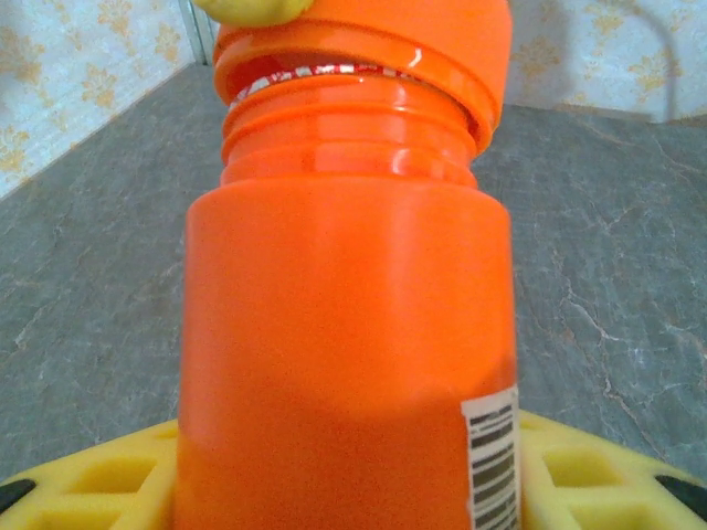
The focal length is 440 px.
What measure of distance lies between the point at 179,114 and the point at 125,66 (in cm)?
9.8

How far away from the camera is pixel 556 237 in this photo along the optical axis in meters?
0.379

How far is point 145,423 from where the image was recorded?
0.274 meters

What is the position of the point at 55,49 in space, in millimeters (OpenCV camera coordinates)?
(-317, -235, 467)

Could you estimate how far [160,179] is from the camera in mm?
454

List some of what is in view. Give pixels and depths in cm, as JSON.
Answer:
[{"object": "cap", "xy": [442, 44], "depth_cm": 5.7}]

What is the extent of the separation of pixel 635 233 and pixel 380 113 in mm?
411

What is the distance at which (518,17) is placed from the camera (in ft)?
1.739

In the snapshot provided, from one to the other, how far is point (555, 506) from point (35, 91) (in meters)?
0.579

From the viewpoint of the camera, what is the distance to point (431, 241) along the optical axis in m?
0.052

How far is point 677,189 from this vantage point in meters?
0.422

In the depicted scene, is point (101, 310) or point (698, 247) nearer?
point (101, 310)

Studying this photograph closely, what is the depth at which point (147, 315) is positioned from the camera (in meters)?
0.332

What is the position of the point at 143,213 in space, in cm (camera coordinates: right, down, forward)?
(-19.7, -5.0, 41.6)

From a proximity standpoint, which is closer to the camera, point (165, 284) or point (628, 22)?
point (165, 284)

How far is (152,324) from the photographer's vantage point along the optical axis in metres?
0.326

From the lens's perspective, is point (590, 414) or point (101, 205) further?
point (101, 205)

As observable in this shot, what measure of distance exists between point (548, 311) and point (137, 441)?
0.314m
